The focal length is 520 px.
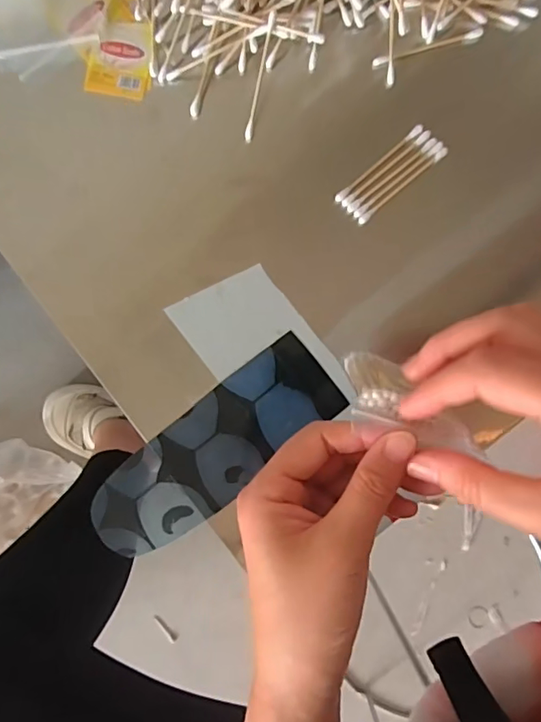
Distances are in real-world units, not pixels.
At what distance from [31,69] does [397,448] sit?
1.074ft

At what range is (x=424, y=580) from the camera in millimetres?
777

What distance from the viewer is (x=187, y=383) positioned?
32.8cm

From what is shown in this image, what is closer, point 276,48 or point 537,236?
point 276,48

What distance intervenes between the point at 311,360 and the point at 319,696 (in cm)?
17.9

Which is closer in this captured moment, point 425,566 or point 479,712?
point 479,712

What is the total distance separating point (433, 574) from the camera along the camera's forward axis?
0.777 meters

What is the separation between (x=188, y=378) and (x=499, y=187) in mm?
320

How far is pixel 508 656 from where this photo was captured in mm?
349

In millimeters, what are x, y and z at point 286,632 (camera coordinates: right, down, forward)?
(7, 113, 216)

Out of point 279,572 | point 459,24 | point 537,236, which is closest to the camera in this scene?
point 279,572

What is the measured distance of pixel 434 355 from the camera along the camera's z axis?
23.1 centimetres

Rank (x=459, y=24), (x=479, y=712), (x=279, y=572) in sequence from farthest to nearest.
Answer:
(x=459, y=24) > (x=479, y=712) > (x=279, y=572)

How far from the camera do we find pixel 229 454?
326 millimetres

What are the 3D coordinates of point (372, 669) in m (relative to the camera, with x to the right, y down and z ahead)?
(0.152, 0.458, 0.766)

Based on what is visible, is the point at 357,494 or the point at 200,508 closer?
the point at 357,494

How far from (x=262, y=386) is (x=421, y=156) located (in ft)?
0.585

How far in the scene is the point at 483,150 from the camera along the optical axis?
0.437 m

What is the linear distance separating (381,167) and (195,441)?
21.1 cm

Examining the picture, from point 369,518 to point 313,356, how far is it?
127 mm

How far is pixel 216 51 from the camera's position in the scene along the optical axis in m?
0.332

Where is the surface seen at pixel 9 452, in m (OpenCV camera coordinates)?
(-0.371, 0.129, 0.732)

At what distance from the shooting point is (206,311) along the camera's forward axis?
0.328 metres
